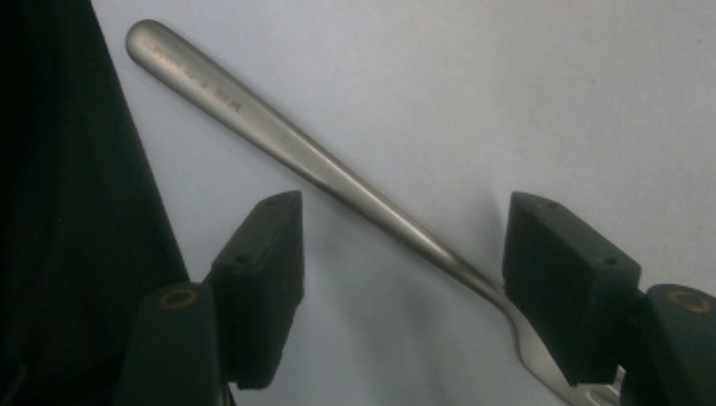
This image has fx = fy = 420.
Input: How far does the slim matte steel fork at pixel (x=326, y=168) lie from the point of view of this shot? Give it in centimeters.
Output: 11.5 cm.
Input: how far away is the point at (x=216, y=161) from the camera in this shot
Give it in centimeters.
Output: 11.8 cm.
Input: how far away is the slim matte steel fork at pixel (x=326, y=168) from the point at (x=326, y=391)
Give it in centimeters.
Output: 6.4 cm.
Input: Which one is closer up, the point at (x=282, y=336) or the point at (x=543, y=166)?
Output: The point at (x=282, y=336).
